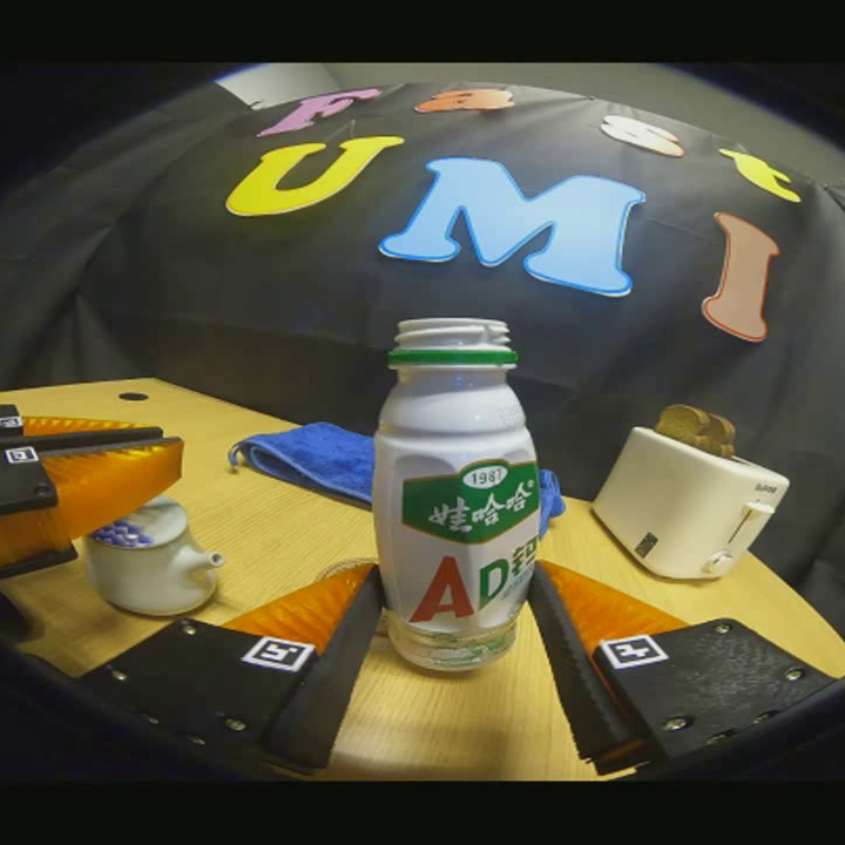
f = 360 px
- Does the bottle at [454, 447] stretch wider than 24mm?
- Yes.
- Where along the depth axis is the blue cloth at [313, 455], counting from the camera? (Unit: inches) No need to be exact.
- Estimated at 14in.
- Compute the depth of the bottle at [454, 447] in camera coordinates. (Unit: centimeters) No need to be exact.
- 10cm.
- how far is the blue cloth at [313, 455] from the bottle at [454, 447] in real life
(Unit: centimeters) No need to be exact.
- Around 29cm.
